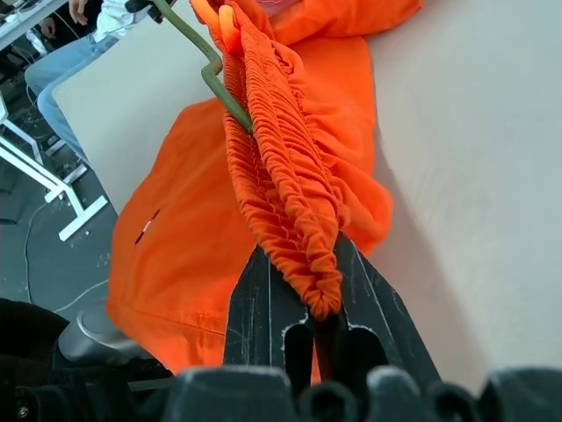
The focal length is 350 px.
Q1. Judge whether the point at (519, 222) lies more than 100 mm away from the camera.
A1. Yes.

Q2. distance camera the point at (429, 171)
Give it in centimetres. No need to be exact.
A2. About 24 cm.

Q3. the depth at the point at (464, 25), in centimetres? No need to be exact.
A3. About 30 cm.

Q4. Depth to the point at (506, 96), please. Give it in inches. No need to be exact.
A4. About 10 in.

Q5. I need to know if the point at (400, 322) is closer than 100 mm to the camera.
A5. Yes.

